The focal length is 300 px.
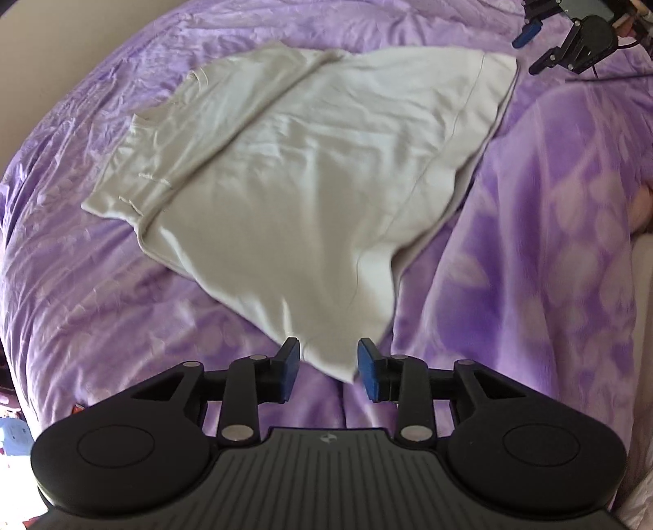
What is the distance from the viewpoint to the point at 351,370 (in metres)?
0.194

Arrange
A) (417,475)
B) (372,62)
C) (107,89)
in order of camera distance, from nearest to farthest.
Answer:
(417,475) → (372,62) → (107,89)

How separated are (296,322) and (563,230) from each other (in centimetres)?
19.4

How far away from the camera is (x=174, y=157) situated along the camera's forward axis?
418 mm

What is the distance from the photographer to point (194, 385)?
78 mm

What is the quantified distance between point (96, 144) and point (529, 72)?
2.578 ft

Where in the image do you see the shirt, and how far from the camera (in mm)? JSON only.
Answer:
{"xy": [310, 171], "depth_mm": 348}

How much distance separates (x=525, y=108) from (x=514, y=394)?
349 millimetres

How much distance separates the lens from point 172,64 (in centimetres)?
57.3

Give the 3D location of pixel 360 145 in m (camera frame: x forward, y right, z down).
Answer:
(0.353, 0.041, -0.156)

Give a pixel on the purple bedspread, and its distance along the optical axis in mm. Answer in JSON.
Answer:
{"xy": [102, 294], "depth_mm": 284}

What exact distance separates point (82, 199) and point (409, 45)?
63.4 cm

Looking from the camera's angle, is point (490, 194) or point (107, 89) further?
point (107, 89)

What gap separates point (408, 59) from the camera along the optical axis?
1.196ft

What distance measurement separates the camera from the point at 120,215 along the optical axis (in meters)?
0.366

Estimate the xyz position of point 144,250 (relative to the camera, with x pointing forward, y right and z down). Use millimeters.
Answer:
(320, -221, -27)

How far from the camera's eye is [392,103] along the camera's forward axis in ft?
1.195

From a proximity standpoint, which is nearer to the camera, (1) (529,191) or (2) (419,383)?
(2) (419,383)

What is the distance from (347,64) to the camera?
438 millimetres
